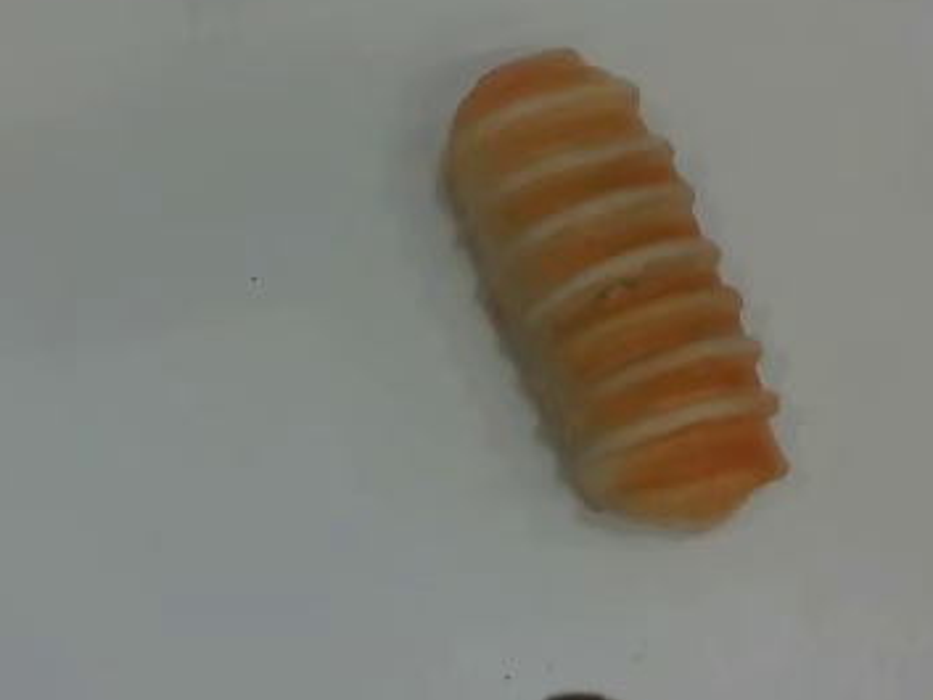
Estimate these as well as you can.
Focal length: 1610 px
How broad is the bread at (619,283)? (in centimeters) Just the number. 6.5
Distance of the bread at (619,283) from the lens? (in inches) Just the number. 17.8
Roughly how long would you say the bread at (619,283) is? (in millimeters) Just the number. 147
